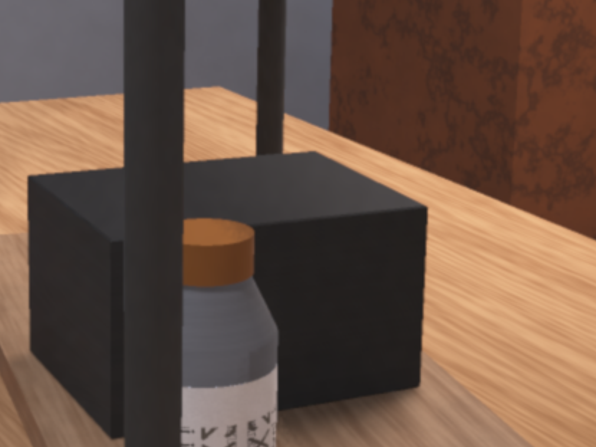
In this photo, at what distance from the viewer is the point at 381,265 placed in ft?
2.129

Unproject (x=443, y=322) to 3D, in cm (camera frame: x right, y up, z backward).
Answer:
(7.1, -4.8, -79.5)

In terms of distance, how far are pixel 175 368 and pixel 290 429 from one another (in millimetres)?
201

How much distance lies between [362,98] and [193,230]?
4.583 feet

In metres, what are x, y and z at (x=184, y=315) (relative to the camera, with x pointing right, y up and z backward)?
(-0.034, -0.028, -0.500)

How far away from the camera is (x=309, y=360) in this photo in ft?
2.118

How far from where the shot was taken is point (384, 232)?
64.6 centimetres

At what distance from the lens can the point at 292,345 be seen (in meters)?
0.640

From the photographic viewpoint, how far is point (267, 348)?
0.509m

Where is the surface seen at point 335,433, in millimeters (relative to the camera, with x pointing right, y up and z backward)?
(14, -80, -626)

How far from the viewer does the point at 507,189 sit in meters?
1.662

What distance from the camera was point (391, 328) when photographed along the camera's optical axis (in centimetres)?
65.9

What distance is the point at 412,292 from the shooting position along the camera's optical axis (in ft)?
2.162

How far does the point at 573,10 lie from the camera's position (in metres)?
1.638
